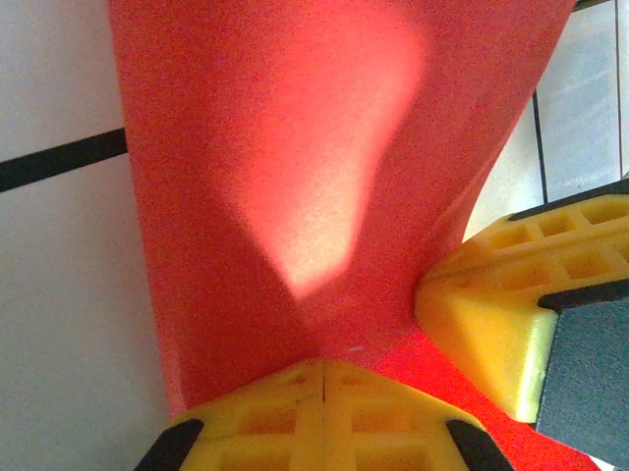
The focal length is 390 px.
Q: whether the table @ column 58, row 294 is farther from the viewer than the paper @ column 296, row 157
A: nope
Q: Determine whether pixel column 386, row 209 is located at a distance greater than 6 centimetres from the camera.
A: yep
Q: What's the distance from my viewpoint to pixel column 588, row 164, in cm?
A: 19.5 centimetres
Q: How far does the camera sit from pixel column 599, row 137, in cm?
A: 20.1 centimetres
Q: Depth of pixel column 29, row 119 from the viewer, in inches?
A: 2.3 inches
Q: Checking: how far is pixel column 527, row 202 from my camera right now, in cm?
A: 15.8 centimetres
